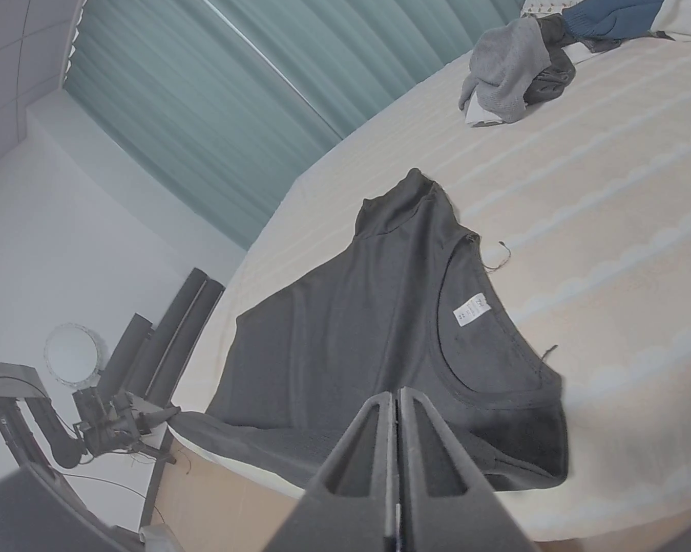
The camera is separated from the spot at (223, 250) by 8.7 ft.
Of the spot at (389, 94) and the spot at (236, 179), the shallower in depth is the spot at (389, 94).
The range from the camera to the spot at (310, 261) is 1.9 ft.
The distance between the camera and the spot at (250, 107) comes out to 5.2 ft.
